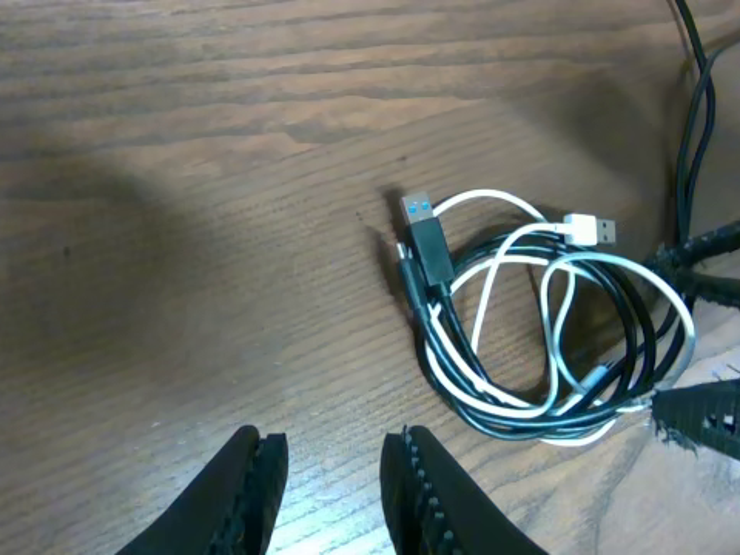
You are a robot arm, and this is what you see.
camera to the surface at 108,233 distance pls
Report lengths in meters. About 0.182 m.
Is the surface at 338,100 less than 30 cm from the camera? Yes
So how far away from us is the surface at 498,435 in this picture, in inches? It's roughly 8.3 in from the lens.
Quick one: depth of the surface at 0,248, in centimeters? Roughly 16.7 cm.
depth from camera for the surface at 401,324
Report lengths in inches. Somewhere near 8.6 in.
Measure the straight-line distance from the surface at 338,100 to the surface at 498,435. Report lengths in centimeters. Around 16.4 cm.
